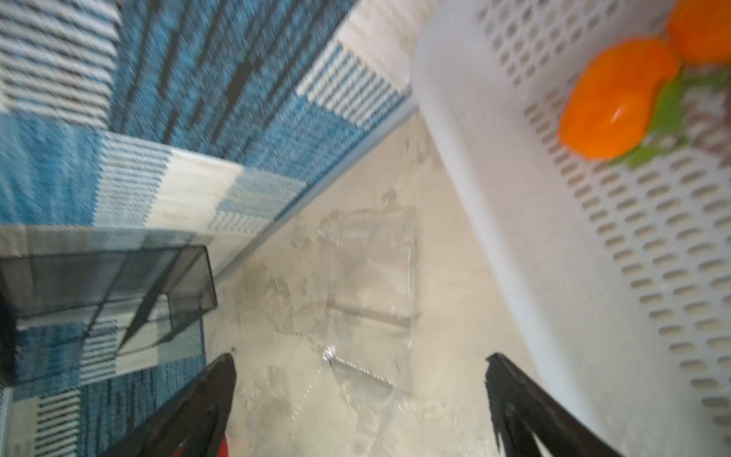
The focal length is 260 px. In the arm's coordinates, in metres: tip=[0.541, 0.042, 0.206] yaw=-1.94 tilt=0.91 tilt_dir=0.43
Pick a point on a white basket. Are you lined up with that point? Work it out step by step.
White basket: pixel (605, 245)
Going straight down, the gripper lands at: (504, 307)
Gap right in the image ≈ 0.070 m
Gap up in the image ≈ 0.050 m
Image right, in the arm's axes = (cos(yaw), sin(yaw)) = (cos(-1.94), sin(-1.94)) = (-0.361, -0.933)
Image up, in the arm's axes = (-sin(yaw), cos(yaw)) = (0.933, -0.361)
Move = gap right * image right + gap up * image up = 0.070 * (-0.361, -0.933) + 0.050 * (0.933, -0.361) = (0.021, -0.083) m
Target = tip + move = (0.541, 0.042) + (0.021, -0.083) = (0.562, -0.041) m
Length of the move = sqrt(0.021^2 + (-0.083)^2) = 0.086 m
Lined up (within 0.02 m)? 0.086 >= 0.02, so no
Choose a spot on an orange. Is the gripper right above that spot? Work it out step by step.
Orange: pixel (607, 111)
Going straight down, the gripper lands at: (504, 307)
Gap right in the image ≈ 0.076 m
Gap up in the image ≈ 0.117 m
Image right, in the arm's axes = (cos(yaw), sin(yaw)) = (cos(-1.94), sin(-1.94)) = (-0.361, -0.933)
Image up, in the arm's axes = (-sin(yaw), cos(yaw)) = (0.933, -0.361)
Move = gap right * image right + gap up * image up = 0.076 * (-0.361, -0.933) + 0.117 * (0.933, -0.361) = (0.082, -0.113) m
Target = tip + move = (0.541, 0.042) + (0.082, -0.113) = (0.623, -0.071) m
Length of the move = sqrt(0.082^2 + (-0.113)^2) = 0.140 m
Lined up (within 0.02 m)? 0.140 >= 0.02, so no
